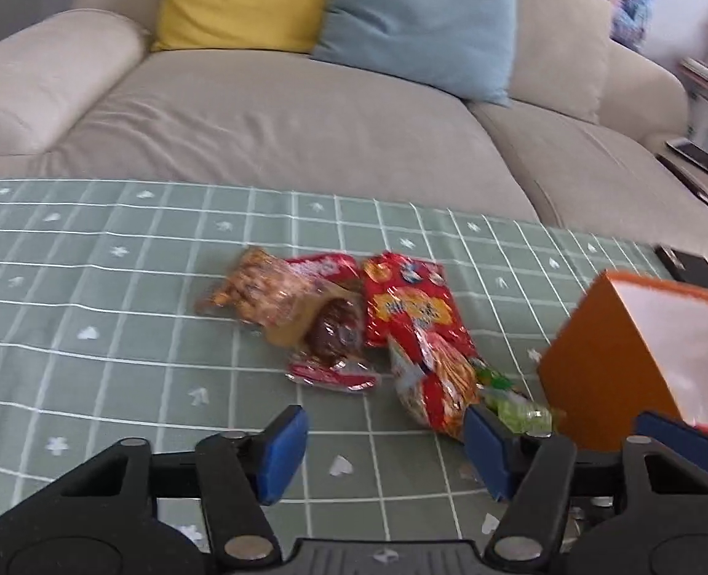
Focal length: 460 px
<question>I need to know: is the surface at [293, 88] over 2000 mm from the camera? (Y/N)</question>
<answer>N</answer>
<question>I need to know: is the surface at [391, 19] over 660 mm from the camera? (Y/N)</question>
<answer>Y</answer>
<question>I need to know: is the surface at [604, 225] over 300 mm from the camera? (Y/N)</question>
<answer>Y</answer>
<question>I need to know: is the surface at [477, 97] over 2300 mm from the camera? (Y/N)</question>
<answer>N</answer>
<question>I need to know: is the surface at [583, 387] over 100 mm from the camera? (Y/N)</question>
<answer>Y</answer>
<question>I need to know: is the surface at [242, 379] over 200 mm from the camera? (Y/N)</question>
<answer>Y</answer>
